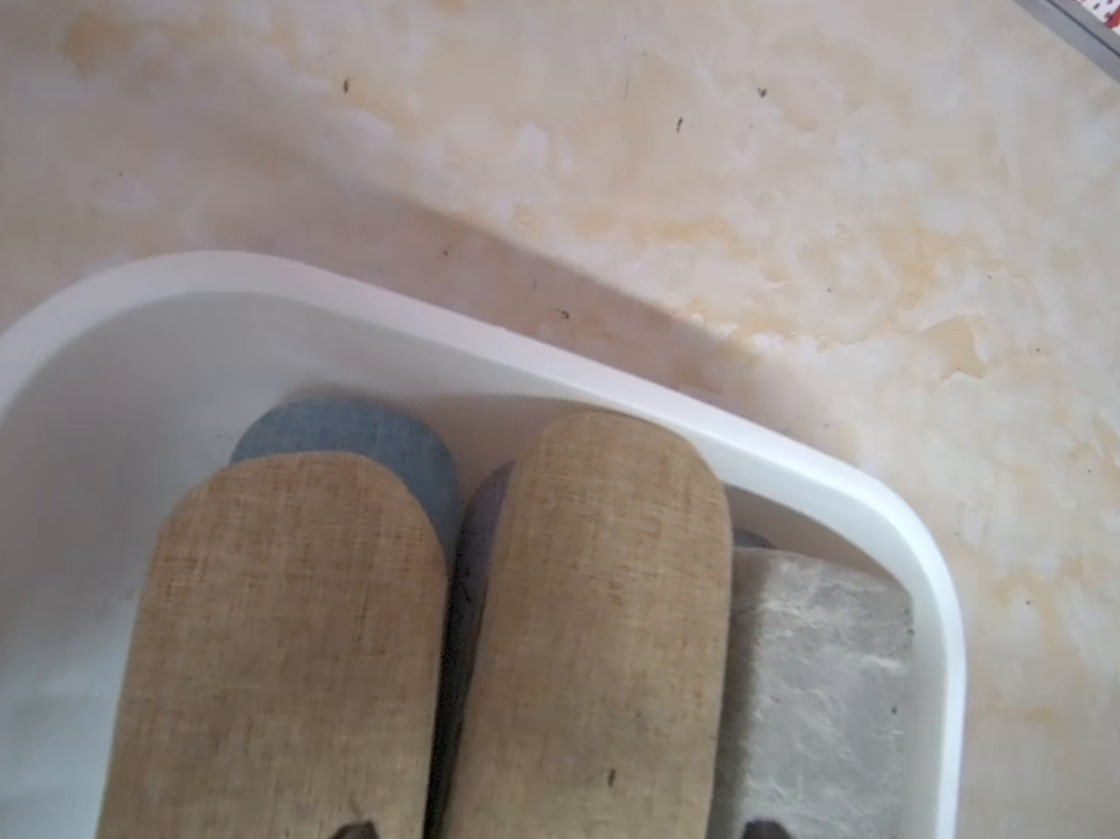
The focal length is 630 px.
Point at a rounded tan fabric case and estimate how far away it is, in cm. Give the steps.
Position in the image: (601, 675)
Endpoints: (458, 733), (715, 769)
Apparent span = √((715 − 458)² + (769 − 733)²) = 260 px
Physical span ≈ 5.9 cm
Depth = focal length × physical span ÷ apparent span = 630 × 5.9 ÷ 260 = 14.3 cm
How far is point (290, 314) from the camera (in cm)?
13.4
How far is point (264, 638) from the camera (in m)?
0.119
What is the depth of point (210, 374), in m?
0.149
